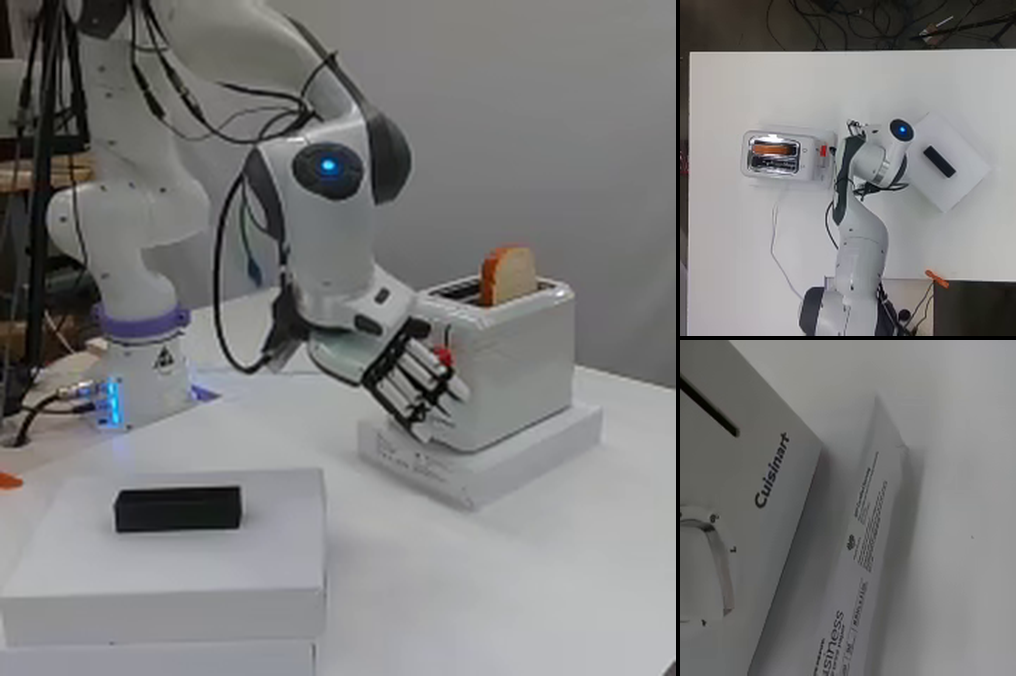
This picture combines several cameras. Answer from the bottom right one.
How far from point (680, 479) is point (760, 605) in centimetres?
7.1

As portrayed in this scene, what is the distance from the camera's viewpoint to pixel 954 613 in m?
0.23

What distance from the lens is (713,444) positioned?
0.18 meters

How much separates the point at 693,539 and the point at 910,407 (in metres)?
0.21

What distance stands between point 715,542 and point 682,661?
1.86 inches

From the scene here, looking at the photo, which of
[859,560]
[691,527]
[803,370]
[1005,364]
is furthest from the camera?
[803,370]

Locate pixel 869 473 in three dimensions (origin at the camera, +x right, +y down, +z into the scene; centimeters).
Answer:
(1.3, -2.0, 25.1)

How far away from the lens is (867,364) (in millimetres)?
377

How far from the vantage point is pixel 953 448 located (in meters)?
0.29

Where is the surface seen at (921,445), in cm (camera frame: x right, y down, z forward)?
(5.2, -4.5, 30.2)

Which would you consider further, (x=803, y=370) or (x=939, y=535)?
(x=803, y=370)

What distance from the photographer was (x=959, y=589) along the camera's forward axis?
23.7cm

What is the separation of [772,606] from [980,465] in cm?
15.5

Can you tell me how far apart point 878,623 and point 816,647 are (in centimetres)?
5.7

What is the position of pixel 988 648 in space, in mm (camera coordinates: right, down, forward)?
(71, 71, 214)

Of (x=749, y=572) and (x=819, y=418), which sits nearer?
(x=749, y=572)

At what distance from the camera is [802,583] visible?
219 mm

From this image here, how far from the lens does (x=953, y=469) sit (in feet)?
0.92

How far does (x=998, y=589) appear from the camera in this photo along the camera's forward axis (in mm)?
227

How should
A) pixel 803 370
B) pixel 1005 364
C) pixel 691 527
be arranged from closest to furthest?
pixel 691 527, pixel 1005 364, pixel 803 370

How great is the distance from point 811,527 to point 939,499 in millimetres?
89

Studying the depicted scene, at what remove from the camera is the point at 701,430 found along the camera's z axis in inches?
7.13
